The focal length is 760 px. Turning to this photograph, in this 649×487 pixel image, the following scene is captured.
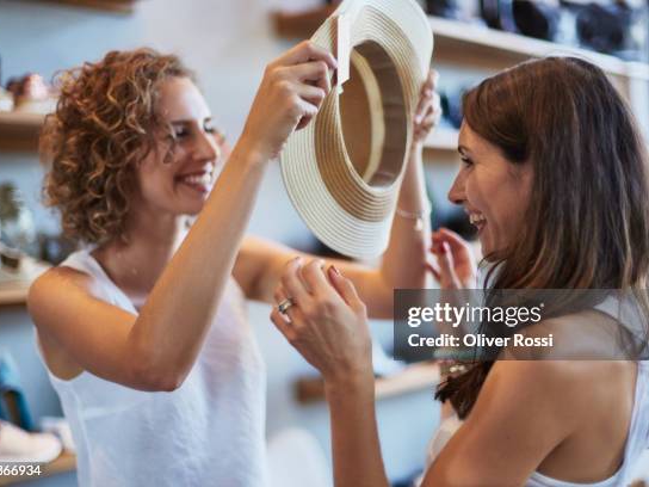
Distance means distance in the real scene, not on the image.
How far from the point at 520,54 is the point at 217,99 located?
1.12 meters

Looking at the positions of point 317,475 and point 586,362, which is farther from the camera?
point 317,475

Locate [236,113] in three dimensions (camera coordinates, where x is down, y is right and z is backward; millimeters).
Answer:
(-351, -238, -2071)

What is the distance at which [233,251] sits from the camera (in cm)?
81

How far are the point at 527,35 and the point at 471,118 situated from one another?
1963 millimetres

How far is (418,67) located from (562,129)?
301 mm

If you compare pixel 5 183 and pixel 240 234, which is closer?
pixel 240 234

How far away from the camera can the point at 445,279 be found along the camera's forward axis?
1143 mm

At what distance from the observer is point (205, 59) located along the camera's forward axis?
2.00 metres

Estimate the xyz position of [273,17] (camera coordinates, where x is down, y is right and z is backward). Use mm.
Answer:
(-631, -141, -2132)

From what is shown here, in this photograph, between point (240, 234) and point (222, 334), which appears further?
point (222, 334)

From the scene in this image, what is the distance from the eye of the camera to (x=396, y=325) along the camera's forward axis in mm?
1022

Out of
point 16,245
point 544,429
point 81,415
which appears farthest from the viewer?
point 16,245

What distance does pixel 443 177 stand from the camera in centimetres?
265

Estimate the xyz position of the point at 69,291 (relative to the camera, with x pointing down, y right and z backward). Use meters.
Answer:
(0.06, -0.31, -0.94)

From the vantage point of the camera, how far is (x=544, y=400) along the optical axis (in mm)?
691

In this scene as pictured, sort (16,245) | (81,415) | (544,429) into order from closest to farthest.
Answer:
(544,429)
(81,415)
(16,245)

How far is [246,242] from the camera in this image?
1.29m

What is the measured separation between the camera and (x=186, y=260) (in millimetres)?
797

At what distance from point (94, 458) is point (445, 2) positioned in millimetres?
1743

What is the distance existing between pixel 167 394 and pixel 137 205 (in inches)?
11.2

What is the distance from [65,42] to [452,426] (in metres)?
1.34

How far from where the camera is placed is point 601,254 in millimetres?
756
